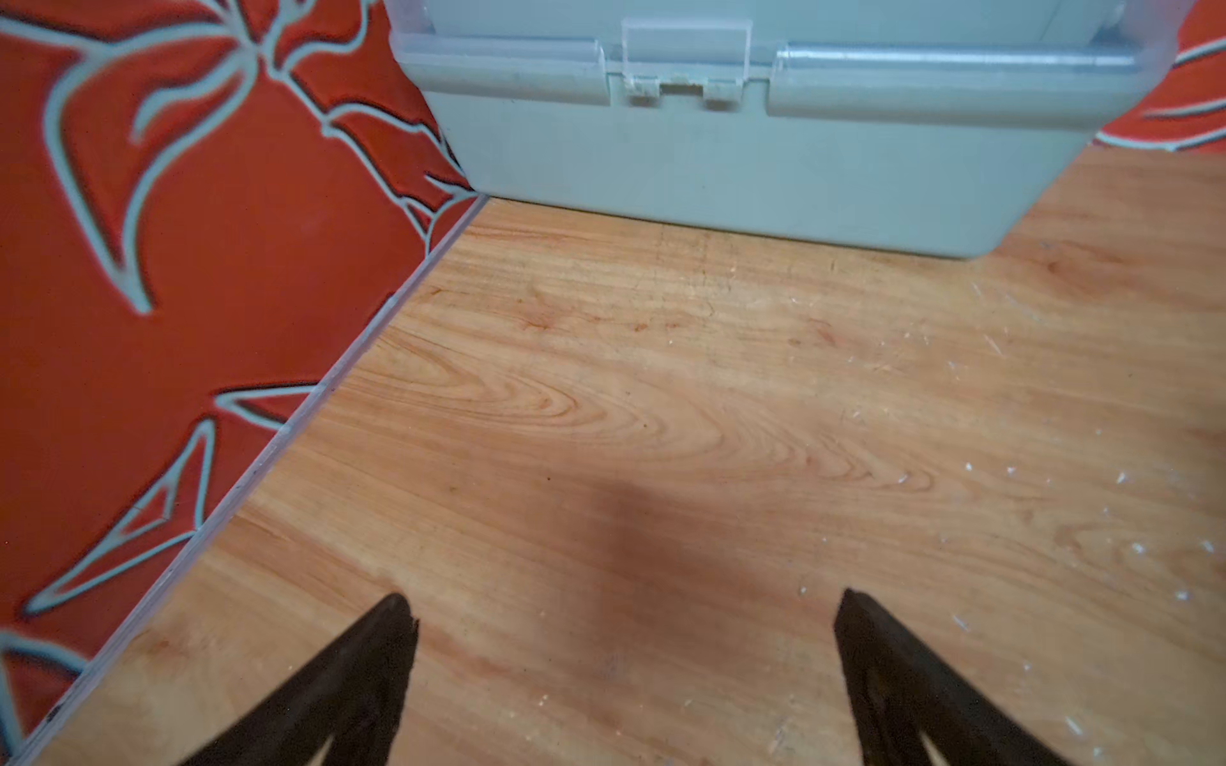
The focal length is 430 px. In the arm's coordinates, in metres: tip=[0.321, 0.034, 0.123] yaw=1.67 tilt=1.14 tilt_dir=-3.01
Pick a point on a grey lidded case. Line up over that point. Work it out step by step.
Grey lidded case: pixel (764, 173)
Going straight down, the gripper lands at: (638, 670)
Offset right in the image ≈ 0.087 m
Offset up in the image ≈ 0.232 m
Image right, in the arm's axes = (cos(yaw), sin(yaw)) = (cos(1.67), sin(1.67)) = (-0.099, 0.995)
Image up, in the arm's axes = (-sin(yaw), cos(yaw)) = (-0.995, -0.099)
Move = offset right × image right + offset up × image up = 0.087 × (-0.099, 0.995) + 0.232 × (-0.995, -0.099) = (-0.239, 0.064) m
Target = tip + move = (0.321, 0.034) + (-0.239, 0.064) = (0.082, 0.098) m
Length of the move = √((-0.239)² + 0.064²) = 0.247 m
Lined up already (within 0.02 m)? 0.247 ≥ 0.02, so no
